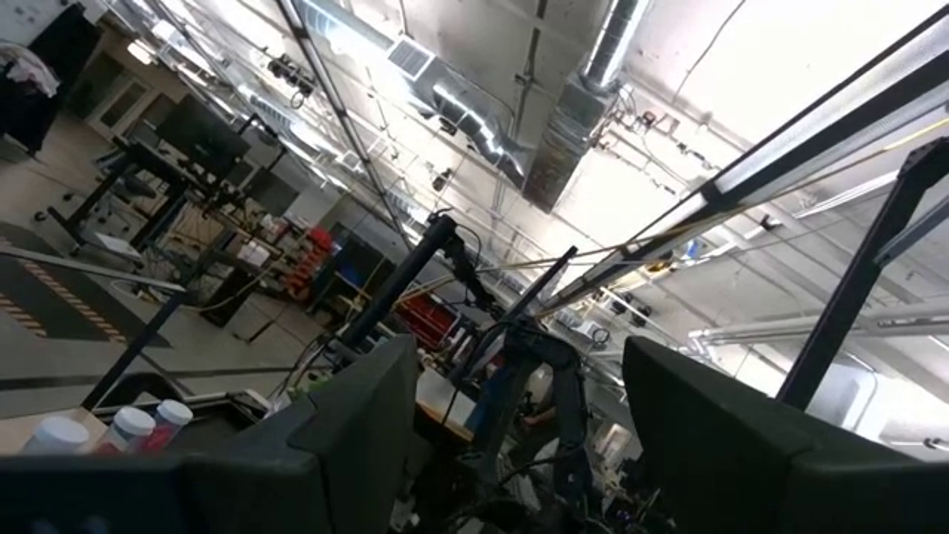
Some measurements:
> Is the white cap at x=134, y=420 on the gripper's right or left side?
left
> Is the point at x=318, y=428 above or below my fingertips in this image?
below
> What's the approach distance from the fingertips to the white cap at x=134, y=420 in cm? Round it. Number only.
19
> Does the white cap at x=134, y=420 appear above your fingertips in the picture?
no
